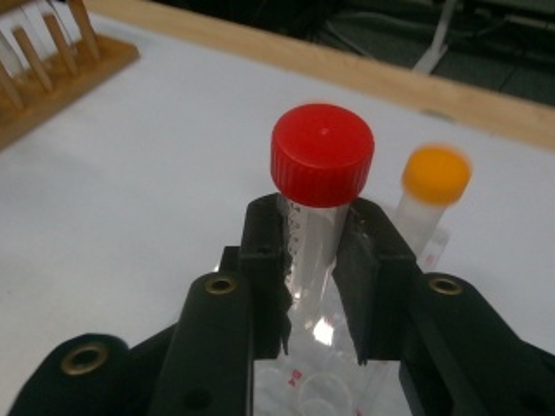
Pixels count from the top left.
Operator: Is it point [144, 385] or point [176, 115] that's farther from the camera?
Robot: I'd go with point [176, 115].
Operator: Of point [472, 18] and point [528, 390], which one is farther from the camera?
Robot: Point [472, 18] is deeper.
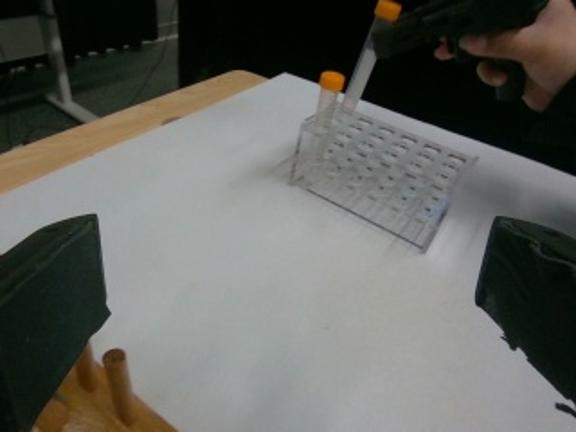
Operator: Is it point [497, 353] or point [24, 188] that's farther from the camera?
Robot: I'd go with point [24, 188].
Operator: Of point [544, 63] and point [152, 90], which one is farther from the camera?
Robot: Point [152, 90] is deeper.
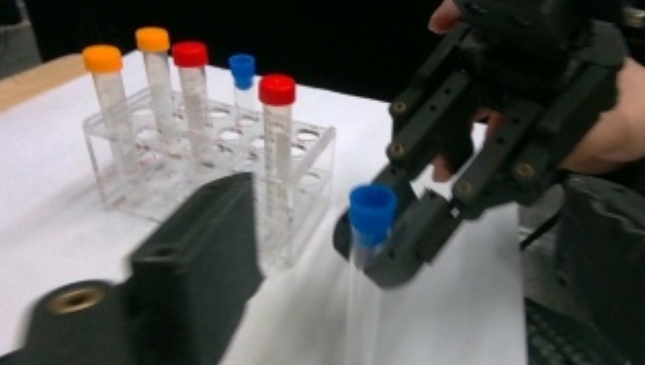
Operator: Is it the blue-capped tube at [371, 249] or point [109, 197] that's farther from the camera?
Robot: I'd go with point [109, 197].
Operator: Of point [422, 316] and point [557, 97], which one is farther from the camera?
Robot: Point [422, 316] is deeper.
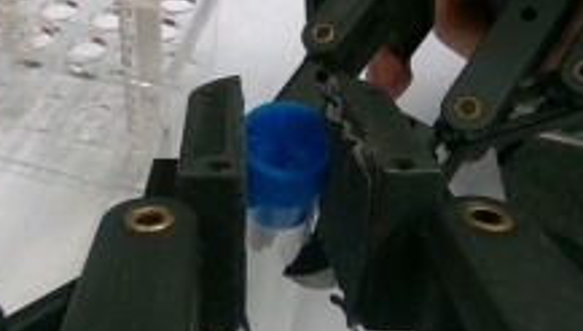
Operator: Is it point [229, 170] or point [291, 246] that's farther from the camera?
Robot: I'd go with point [291, 246].
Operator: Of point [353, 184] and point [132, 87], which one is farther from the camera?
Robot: Point [132, 87] is deeper.
